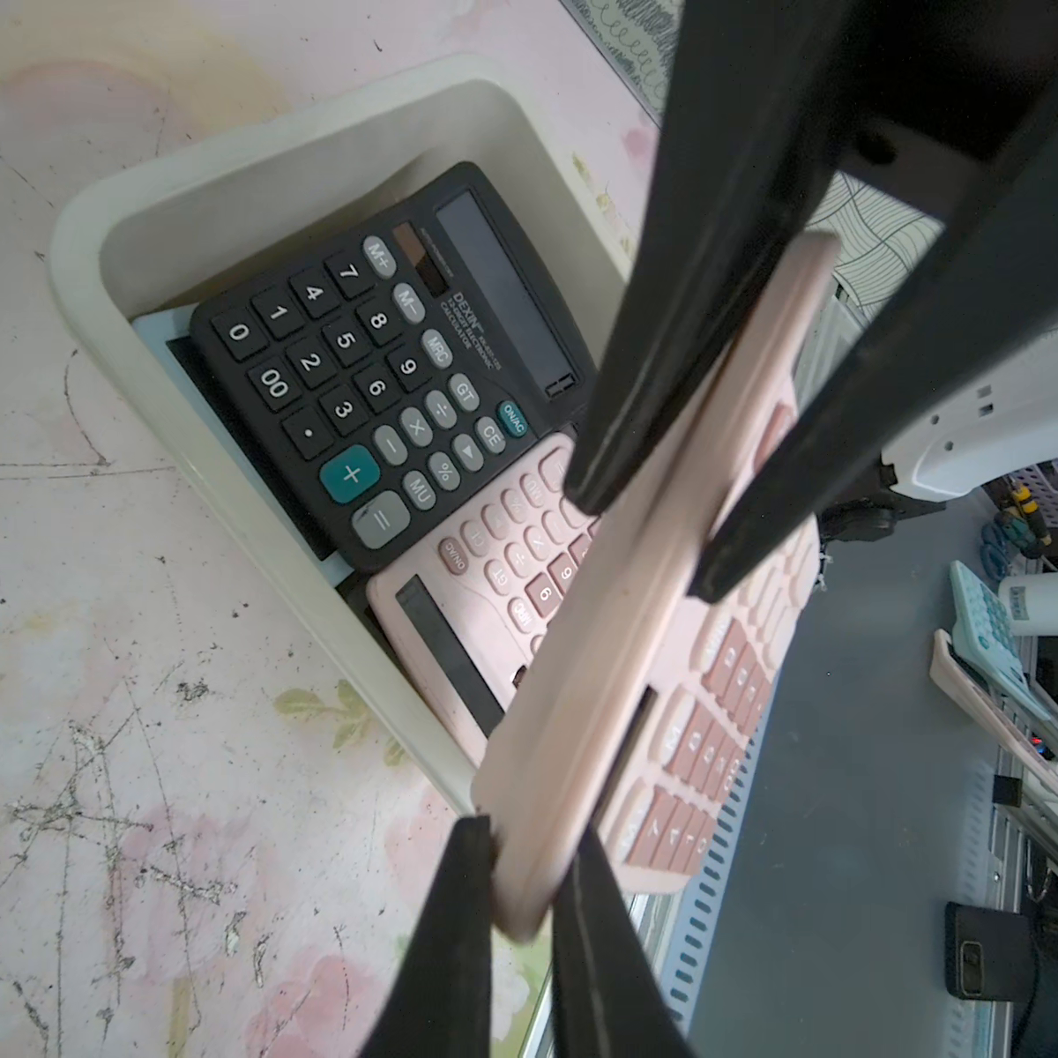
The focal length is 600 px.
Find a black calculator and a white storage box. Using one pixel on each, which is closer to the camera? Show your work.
Black calculator: at (392, 361), depth ~ 25.5 cm
White storage box: at (175, 229), depth ~ 19.9 cm
Depths: 19.9 < 25.5
Closer: white storage box
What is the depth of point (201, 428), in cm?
18.1
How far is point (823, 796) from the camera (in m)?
0.526
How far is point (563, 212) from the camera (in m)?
0.284
